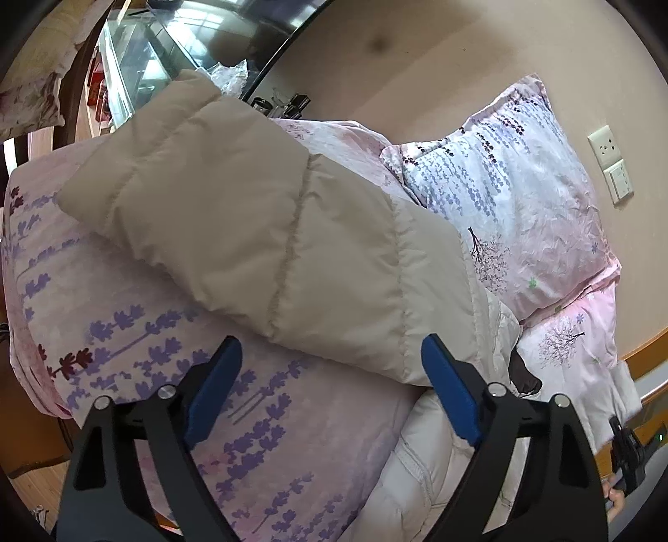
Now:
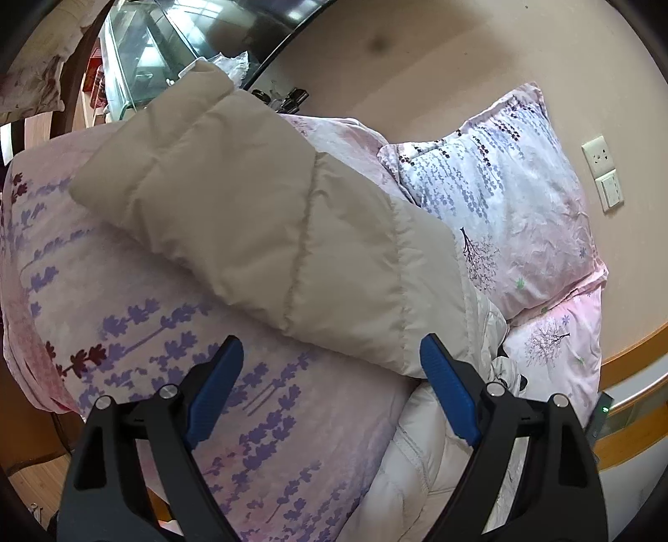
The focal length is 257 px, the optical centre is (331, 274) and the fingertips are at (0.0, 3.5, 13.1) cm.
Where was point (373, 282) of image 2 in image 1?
[369, 285]
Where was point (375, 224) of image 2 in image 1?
[372, 225]
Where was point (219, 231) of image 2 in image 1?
[199, 236]
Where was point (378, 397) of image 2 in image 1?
[378, 407]
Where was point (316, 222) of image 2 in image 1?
[306, 224]
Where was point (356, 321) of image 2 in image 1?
[350, 326]
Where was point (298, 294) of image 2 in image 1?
[284, 300]
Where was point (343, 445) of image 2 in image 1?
[338, 456]
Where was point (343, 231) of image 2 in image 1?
[336, 233]
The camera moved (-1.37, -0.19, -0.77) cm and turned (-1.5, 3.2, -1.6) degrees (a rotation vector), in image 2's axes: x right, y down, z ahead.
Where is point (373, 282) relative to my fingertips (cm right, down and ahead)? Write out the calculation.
Match in image 1: (369, 285)
Lens distortion: small
Corrected for the turn = (369, 285) rotated by (1.5, -3.2, 1.6) degrees = (354, 279)
Parallax in x = 354 - 373 = -19 px
Pixels from centre = 354 - 331 = 23 px
Depth = (focal length · move right - pixels from centre · move ahead) / parallax = (257 · (-1.37) - 23 · (-0.77)) / (-19) = (-352.09 - (-17.71)) / (-19) = -334.38 / (-19) = 17.6 cm
Right of the camera = (x - centre x) · depth / focal length = (373 - 331) · 17.6 / 257 = 2.9 cm
Down from the camera = (y - centre y) · depth / focal length = (282 - 274) · 17.6 / 257 = 0.5 cm
From the fingertips = (right, down, depth) - fingertips = (2.9, 0.5, 17.6) - (0.0, 3.5, 13.1) = (2.9, -3.0, 4.5) cm
Would closing now pinch that exact spot? no
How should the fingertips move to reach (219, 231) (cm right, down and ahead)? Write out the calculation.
Match in image 1: (199, 236)
Lens distortion: too large to triangulate
Estimated depth ≈ 10.8 cm
Right of the camera ≈ -5.1 cm
Down from the camera ≈ -1.9 cm
From the fingertips = (right, down, depth) - fingertips = (-5.1, -1.9, 10.8) - (0.0, 3.5, 13.1) = (-5.1, -5.4, -2.3) cm
Would closing now pinch that exact spot? no
